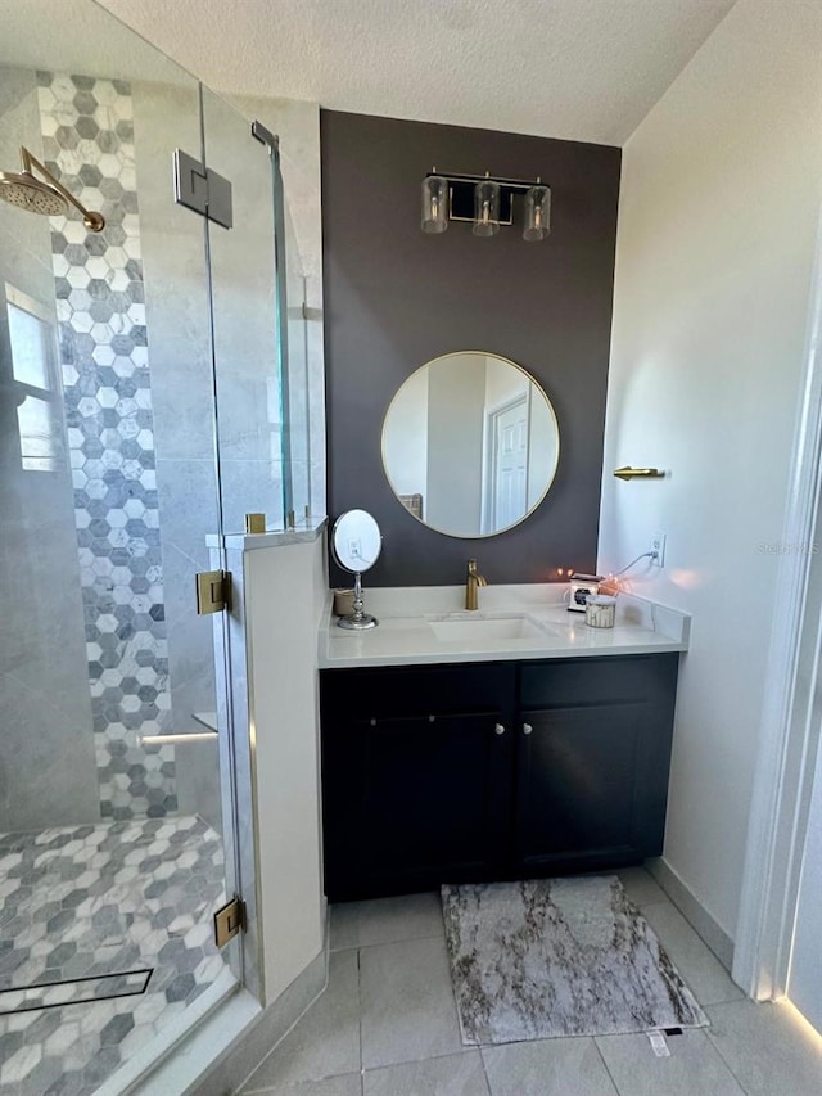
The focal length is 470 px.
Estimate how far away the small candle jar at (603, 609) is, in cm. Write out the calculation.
Endpoints: (600, 594), (600, 628)
True size ~ 12.6 cm
Size in the image = 628 - 594 = 34 px
Distance from the camera = focal length * true size / size in the image = 470 * 12.6 / 34 = 174.2 cm
